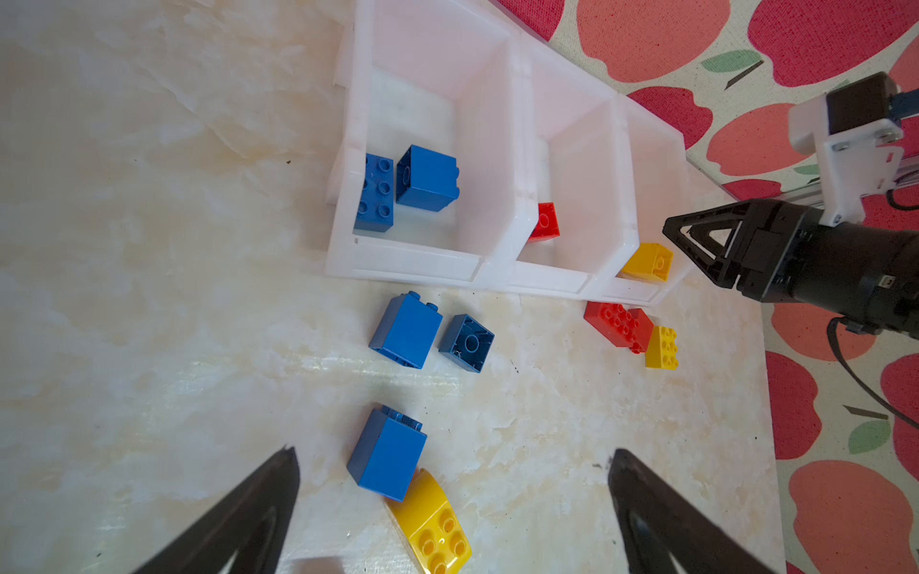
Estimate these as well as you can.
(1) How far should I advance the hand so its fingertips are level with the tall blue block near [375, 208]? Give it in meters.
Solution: 0.159m forward.
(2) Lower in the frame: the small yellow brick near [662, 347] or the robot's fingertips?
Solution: The robot's fingertips are lower in the frame.
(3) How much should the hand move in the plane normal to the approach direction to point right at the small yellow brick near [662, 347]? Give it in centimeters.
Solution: The in-plane displacement from the gripper axis to the small yellow brick near [662, 347] amounts to 24.6cm to the right and 14.8cm down.
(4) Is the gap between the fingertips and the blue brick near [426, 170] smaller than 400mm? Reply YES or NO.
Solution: YES
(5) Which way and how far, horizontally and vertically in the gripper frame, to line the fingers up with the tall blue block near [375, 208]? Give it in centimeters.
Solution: To line the gripper up with the tall blue block near [375, 208] in its own frame, it should move 5.5cm to the left and 3.0cm up.
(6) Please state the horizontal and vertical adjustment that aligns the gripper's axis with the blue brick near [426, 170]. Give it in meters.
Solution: In gripper coordinates, pointing the fingers straight at the blue brick near [426, 170] calls for a shift of 0.020m to the left and 0.050m up.
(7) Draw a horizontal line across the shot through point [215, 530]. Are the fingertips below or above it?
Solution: In the shot, the fingertips are above point [215, 530].
